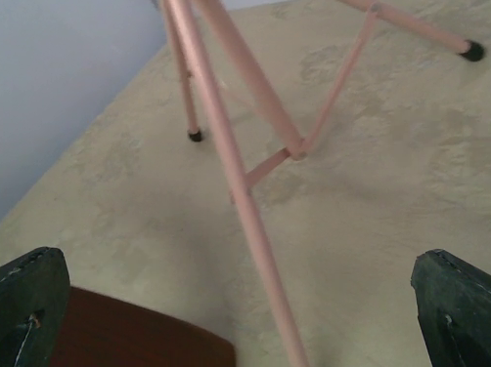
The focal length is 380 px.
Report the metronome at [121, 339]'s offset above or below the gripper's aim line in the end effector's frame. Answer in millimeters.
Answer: 153mm down
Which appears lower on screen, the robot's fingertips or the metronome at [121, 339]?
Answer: the metronome at [121, 339]
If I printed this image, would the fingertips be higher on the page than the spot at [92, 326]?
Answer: yep
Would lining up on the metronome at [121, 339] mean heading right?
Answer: nope
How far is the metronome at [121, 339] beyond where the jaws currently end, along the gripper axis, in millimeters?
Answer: 90mm
